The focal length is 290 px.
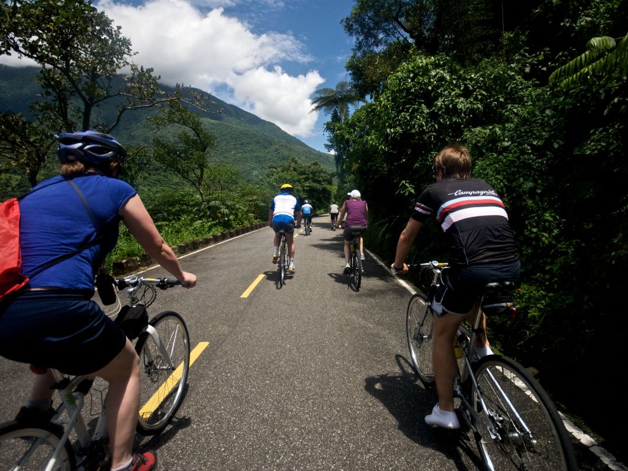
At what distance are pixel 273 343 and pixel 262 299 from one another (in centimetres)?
176

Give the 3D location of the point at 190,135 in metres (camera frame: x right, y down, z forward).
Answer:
(-10.26, -8.29, 24.64)

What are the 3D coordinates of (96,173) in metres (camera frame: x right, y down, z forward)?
(-1.21, -0.34, 1.66)

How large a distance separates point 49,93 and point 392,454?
15.4 metres

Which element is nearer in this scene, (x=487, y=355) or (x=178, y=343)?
(x=487, y=355)

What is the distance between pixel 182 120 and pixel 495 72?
71.0ft

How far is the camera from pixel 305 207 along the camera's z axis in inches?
571

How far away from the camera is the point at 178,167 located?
23576 millimetres

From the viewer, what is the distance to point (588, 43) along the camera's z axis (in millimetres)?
2486

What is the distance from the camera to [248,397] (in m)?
2.73

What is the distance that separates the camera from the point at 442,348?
2145 mm

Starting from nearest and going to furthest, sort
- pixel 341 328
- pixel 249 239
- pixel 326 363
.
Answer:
pixel 326 363 → pixel 341 328 → pixel 249 239

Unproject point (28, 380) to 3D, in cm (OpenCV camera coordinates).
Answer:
(-296, 150, 312)

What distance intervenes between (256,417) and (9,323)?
1866 millimetres

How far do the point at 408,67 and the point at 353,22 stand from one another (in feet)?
34.1

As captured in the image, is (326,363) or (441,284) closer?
(441,284)

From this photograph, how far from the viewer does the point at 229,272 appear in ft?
25.1

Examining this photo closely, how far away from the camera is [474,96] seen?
19.8 ft

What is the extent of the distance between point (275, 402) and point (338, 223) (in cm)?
437

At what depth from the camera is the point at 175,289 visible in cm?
615

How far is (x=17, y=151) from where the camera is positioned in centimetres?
1054

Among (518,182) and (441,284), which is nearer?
(441,284)

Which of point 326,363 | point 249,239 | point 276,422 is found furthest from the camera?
point 249,239
